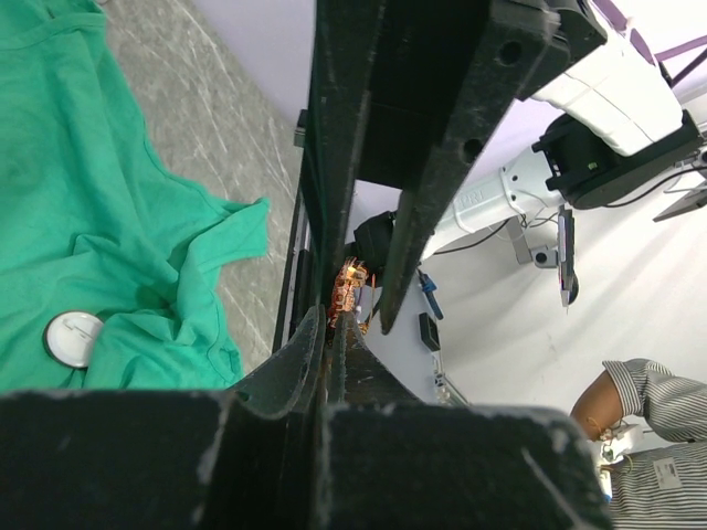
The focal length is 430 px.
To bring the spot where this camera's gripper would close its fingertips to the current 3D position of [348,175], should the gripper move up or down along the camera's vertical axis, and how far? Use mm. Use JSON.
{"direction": "up", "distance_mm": 51}

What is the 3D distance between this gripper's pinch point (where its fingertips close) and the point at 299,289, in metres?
0.443

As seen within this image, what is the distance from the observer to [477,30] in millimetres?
131

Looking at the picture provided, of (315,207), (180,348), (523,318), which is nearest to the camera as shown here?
(315,207)

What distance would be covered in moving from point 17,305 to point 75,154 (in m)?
0.129

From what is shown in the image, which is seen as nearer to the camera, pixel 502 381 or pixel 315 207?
pixel 315 207

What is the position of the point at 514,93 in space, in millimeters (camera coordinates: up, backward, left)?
(58, -142, -54)

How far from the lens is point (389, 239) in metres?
0.563

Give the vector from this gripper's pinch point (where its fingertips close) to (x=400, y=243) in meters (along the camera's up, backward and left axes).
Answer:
(0.027, -0.022, -0.025)

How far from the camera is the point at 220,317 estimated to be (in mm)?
361

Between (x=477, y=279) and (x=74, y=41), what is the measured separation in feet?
3.608

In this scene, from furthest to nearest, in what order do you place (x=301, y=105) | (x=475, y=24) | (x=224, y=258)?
(x=301, y=105) > (x=224, y=258) > (x=475, y=24)

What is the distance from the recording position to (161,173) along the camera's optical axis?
417mm

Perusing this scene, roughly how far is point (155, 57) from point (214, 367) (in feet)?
1.134

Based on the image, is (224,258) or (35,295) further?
(224,258)

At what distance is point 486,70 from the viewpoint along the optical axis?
0.448 feet

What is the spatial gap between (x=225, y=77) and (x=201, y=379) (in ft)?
1.397

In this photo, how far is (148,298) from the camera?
354mm

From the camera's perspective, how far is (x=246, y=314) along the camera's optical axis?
475mm

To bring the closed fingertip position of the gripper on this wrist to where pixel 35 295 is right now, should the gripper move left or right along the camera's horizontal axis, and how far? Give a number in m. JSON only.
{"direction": "left", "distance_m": 0.197}

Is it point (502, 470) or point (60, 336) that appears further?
point (60, 336)

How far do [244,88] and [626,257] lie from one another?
1076 mm

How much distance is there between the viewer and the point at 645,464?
36.20 inches

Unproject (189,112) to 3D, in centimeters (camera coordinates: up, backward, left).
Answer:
(18.1, -49.9, 18.9)

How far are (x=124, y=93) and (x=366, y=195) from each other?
57.9 cm

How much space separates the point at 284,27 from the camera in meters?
0.642

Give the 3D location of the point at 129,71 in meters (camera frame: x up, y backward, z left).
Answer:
(0.199, -0.433, 0.225)
